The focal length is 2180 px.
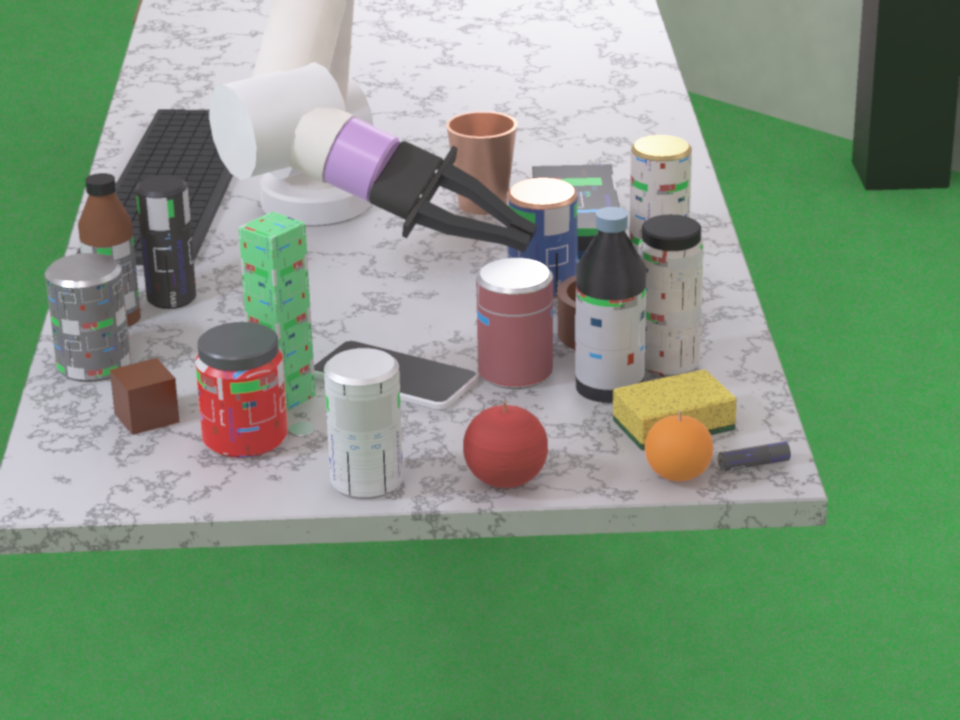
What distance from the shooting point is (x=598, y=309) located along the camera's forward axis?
2.053 metres

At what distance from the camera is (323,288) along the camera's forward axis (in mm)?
2331

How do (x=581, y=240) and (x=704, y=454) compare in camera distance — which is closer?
(x=704, y=454)

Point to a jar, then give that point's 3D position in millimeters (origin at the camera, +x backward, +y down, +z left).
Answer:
(672, 293), at (-2093, -64, -185)

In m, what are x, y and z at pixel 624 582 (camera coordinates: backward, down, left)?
(-3.302, 0.338, -0.219)

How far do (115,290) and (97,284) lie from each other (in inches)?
0.96

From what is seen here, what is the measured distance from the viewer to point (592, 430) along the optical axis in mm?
2052

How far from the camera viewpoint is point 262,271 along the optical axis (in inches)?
79.84

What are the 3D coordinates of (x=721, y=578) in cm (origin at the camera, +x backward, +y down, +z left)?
(-330.7, 33.2, -36.7)

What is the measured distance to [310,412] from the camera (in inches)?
82.33

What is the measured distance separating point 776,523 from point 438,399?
1.165 feet

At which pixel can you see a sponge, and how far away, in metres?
(670,399), 2.030 metres

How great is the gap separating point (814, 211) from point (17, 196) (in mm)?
1684

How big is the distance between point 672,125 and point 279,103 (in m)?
0.724

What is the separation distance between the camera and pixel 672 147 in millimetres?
2344

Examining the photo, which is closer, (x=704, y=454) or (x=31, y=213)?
(x=704, y=454)

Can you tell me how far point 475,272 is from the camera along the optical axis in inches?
92.89

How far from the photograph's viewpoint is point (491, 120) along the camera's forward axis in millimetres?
2506

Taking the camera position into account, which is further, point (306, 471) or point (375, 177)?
point (375, 177)
